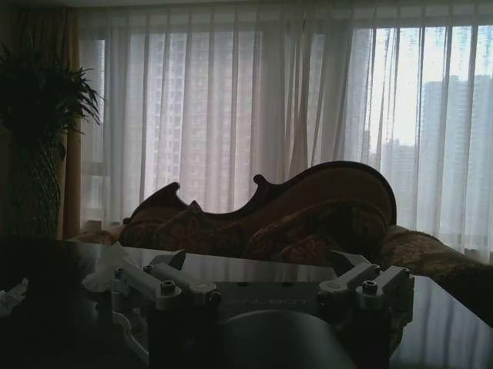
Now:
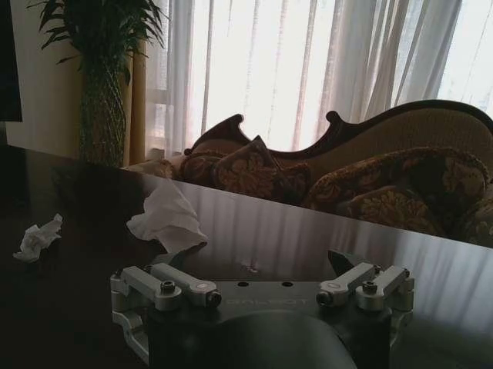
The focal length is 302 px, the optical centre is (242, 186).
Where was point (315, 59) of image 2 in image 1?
[240, 131]
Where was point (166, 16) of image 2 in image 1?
[102, 97]
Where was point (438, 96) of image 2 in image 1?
[343, 158]
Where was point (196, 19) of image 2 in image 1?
[131, 99]
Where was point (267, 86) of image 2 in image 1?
[200, 155]
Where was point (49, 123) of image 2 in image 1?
out of view
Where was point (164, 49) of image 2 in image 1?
[100, 125]
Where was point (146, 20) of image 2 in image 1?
[82, 101]
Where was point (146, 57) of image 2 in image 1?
[82, 133]
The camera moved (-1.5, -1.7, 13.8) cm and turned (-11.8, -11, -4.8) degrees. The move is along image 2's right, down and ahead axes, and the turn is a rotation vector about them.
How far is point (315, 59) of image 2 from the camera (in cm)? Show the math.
Match in image 1: (240, 131)
Lens distortion: small
Corrected for the turn = (240, 131) rotated by (11.8, 11, 4.8) degrees = (308, 64)
Disparity in x = 308 - 315 = -7 px, too small to triangulate
Depth by eye: about 212.2 cm
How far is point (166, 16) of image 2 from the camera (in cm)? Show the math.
Match in image 1: (102, 97)
Lens distortion: small
Corrected for the turn = (102, 97) rotated by (11.8, 11, 4.8) degrees = (169, 23)
Disparity in y = 23 - 16 = 7 px, too small to triangulate
Depth by eye: about 235.7 cm
